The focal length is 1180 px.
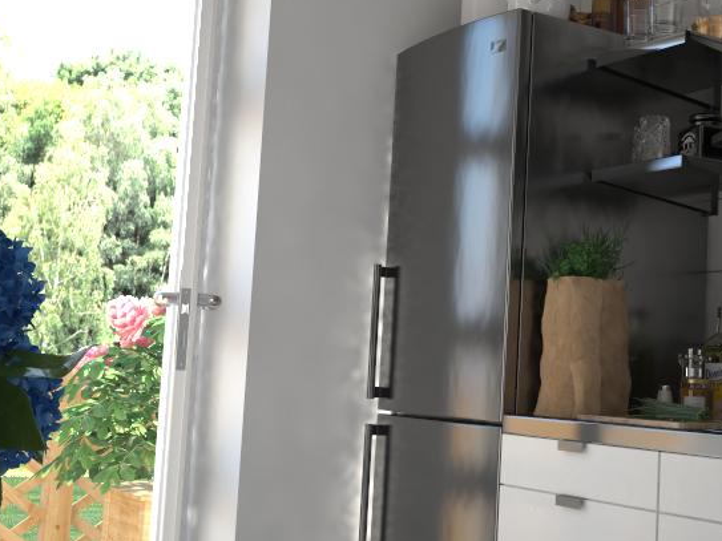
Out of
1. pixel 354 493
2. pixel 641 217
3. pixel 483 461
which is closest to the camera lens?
pixel 483 461

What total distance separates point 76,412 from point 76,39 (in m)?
8.29

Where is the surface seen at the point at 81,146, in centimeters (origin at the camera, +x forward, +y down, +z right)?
(1206, -124, -277)

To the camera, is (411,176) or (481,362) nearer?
(481,362)

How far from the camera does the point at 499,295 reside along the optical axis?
108 inches

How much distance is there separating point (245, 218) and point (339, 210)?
251mm

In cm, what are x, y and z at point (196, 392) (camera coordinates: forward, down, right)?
(330, 34, -45)

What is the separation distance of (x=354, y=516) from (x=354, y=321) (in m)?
0.52

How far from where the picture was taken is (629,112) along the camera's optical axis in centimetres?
293

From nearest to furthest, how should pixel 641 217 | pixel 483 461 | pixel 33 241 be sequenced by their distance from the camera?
pixel 483 461, pixel 641 217, pixel 33 241

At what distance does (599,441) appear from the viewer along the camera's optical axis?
2396 mm

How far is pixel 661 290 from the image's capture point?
296 centimetres

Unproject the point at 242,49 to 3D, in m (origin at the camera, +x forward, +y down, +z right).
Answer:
(3.24, -0.60, -0.32)

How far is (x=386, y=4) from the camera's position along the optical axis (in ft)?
10.7

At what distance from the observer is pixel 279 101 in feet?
10.2

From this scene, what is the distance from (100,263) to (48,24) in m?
2.44

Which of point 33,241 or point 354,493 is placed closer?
point 354,493

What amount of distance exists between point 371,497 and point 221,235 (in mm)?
815

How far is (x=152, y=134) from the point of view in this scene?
40.2 feet

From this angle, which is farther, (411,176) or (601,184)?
(411,176)

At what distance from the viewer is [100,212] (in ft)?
39.6

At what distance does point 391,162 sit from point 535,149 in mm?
571

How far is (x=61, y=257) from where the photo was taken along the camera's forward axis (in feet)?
39.2
